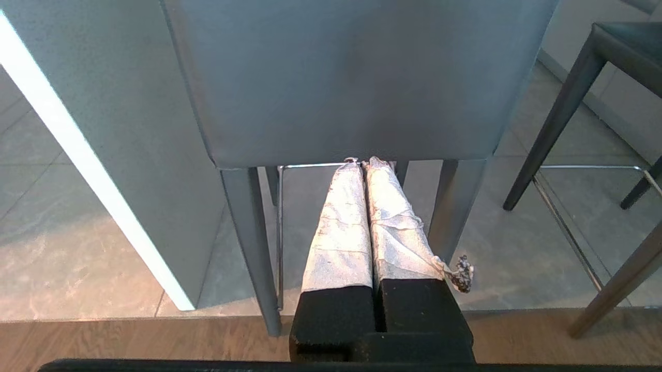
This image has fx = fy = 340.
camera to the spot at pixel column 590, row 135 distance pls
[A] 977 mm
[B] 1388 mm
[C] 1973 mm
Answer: B
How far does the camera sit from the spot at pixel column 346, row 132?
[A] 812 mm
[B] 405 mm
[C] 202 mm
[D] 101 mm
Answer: B
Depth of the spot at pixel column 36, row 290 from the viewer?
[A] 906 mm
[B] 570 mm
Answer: A
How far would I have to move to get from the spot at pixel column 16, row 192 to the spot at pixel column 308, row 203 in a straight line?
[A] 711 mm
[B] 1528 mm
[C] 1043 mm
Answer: C
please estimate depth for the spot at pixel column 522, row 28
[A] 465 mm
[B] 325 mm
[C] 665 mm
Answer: B
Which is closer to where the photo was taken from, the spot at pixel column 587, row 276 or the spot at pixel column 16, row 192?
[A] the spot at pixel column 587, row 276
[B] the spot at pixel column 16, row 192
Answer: A
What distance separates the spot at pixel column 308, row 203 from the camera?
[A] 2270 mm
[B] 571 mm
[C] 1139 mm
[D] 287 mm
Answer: C
